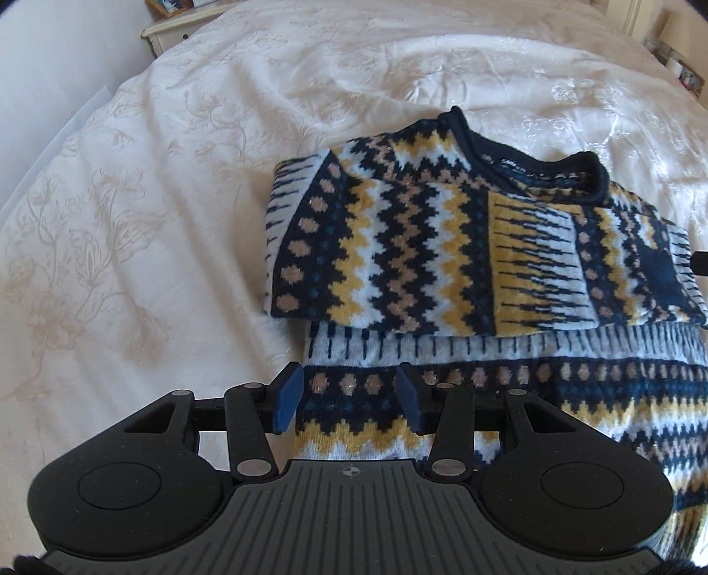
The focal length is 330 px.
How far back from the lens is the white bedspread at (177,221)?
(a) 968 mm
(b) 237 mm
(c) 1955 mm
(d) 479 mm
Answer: b
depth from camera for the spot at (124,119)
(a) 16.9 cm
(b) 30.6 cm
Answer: b
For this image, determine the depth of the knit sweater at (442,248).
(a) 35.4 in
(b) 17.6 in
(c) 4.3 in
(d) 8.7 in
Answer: d
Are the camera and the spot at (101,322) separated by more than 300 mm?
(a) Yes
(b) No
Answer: b
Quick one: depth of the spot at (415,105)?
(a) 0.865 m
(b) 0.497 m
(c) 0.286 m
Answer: c
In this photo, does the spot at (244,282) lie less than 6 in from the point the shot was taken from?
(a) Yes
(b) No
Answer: b
